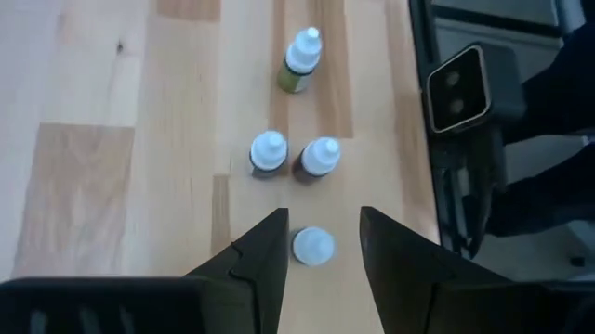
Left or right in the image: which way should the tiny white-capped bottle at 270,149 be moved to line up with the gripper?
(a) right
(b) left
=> (a)
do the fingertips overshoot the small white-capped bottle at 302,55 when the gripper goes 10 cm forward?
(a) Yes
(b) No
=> (a)
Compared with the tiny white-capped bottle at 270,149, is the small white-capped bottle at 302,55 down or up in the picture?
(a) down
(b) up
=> (b)
